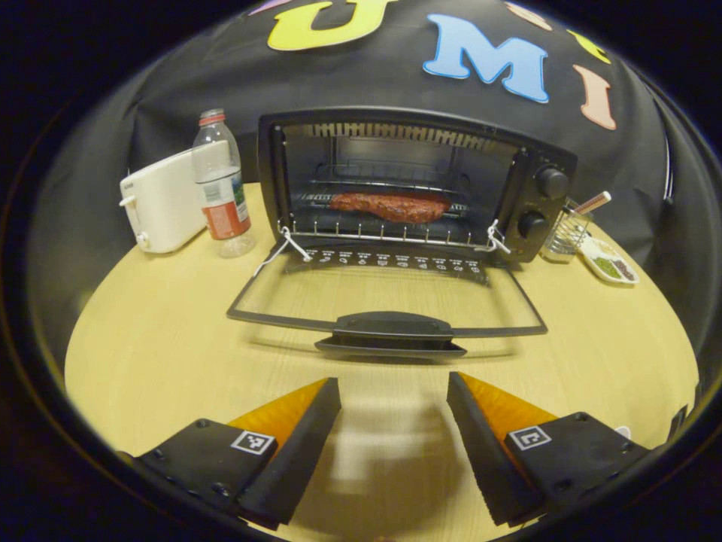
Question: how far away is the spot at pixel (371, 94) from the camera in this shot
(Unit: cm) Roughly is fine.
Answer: 41 cm.

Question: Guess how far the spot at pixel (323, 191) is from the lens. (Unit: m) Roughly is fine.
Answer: 0.38 m.

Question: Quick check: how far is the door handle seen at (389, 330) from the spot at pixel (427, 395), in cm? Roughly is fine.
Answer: 7 cm.

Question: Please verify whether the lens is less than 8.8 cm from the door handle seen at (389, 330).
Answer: No.

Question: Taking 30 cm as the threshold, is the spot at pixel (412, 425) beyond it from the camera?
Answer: No.

